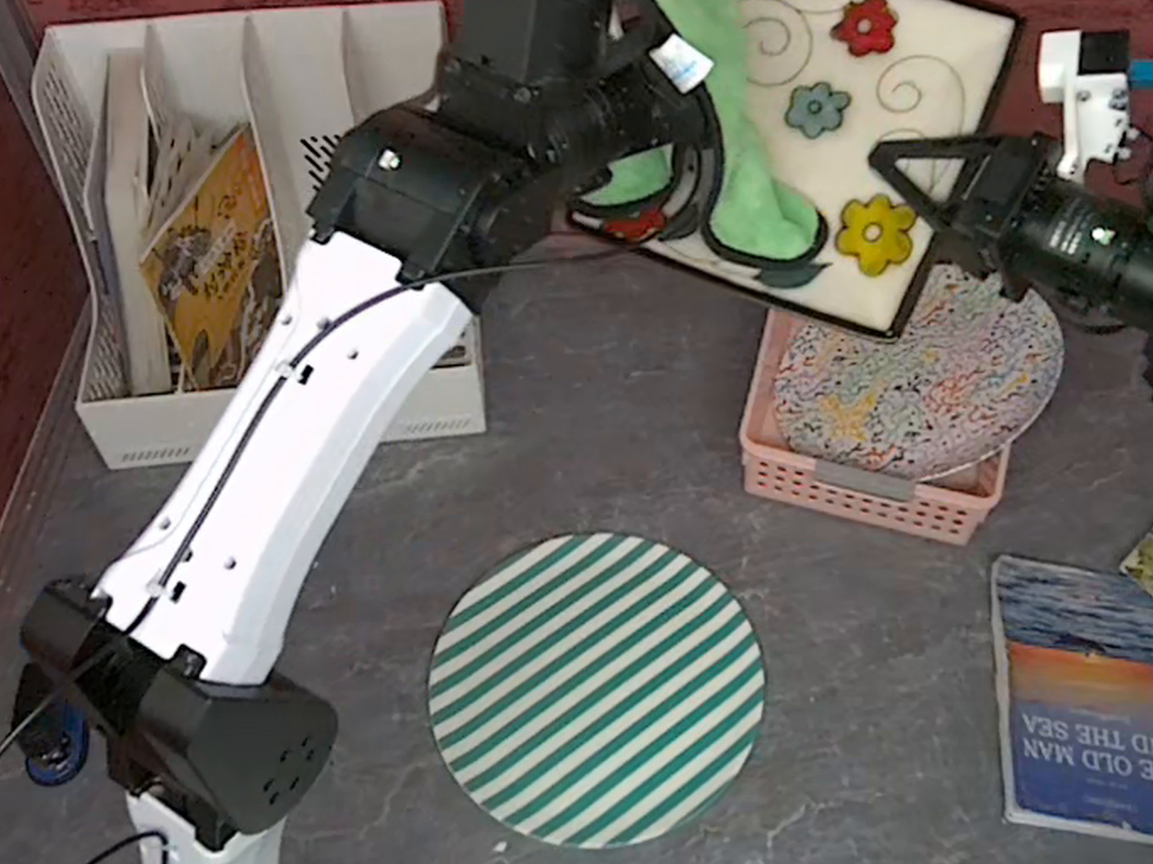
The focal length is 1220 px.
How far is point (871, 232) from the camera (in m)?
0.690
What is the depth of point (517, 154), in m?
0.519
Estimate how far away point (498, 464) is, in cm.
107.4
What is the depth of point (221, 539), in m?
0.476
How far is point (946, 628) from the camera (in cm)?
97.0
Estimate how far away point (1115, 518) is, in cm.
103.3
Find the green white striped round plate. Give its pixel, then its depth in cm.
(590, 691), 92.9 cm
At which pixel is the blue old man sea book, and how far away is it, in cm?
(1096, 665), 93.6 cm
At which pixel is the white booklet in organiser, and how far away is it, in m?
(124, 166), 0.948 m
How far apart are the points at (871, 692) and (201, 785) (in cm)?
58.9
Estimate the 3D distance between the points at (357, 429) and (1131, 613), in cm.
71.5
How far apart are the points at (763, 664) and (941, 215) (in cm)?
43.1
